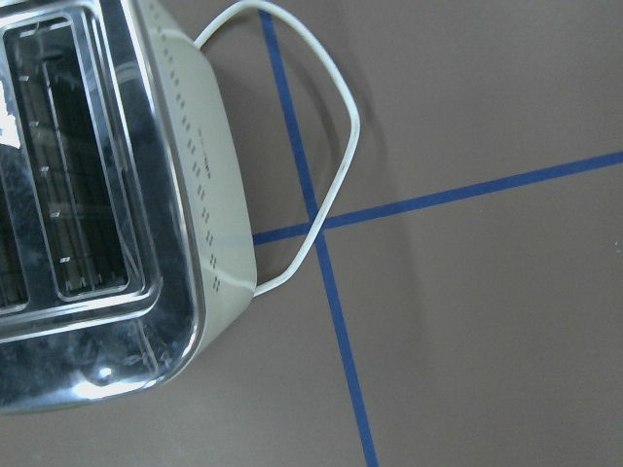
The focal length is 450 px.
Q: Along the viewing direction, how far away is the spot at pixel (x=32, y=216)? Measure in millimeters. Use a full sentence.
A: The range from the camera to the spot at pixel (x=32, y=216) is 229 millimeters.
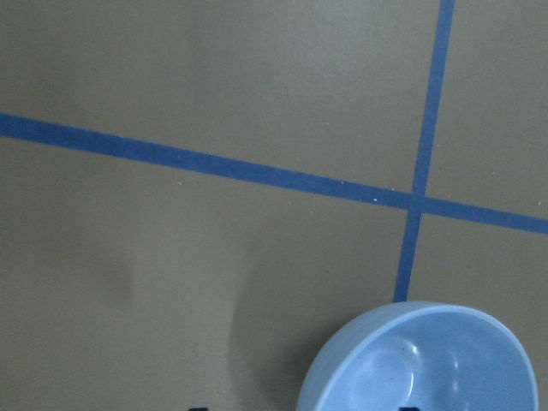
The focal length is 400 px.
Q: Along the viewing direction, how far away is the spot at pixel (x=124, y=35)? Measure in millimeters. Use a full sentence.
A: The range from the camera to the spot at pixel (x=124, y=35) is 178 millimeters.
